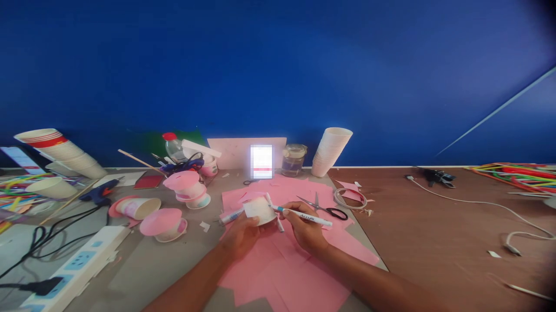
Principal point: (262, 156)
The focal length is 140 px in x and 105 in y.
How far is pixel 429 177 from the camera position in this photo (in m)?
0.504

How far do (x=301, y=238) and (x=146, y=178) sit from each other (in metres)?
0.583

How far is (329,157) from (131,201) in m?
0.585

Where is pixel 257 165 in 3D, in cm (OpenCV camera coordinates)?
(-1.8, 4.2, 47.3)

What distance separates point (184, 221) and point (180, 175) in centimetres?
16.8

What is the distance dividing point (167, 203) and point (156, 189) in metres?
0.098

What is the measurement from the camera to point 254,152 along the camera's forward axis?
0.467m

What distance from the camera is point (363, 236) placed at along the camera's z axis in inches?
12.86

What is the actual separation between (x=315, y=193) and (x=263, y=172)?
18.9 cm

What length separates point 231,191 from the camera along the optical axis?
451 millimetres

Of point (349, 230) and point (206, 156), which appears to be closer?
point (349, 230)

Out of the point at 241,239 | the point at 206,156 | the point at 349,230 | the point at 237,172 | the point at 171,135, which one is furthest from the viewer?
the point at 237,172

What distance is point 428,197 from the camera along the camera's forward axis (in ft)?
1.400

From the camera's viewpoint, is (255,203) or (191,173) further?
(191,173)

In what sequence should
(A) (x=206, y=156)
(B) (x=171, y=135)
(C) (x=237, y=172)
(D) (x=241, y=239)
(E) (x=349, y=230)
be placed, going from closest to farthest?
1. (D) (x=241, y=239)
2. (E) (x=349, y=230)
3. (B) (x=171, y=135)
4. (A) (x=206, y=156)
5. (C) (x=237, y=172)

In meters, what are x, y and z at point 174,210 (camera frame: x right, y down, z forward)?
(-0.208, 0.171, 0.326)

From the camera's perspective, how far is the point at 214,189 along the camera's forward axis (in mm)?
464

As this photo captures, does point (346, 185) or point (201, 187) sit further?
point (346, 185)

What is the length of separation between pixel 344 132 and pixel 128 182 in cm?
75.5

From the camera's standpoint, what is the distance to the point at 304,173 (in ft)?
1.763

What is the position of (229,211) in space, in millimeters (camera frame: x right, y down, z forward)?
(-93, 208, 391)

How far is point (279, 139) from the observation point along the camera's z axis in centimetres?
46.2

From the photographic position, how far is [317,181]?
1.614ft
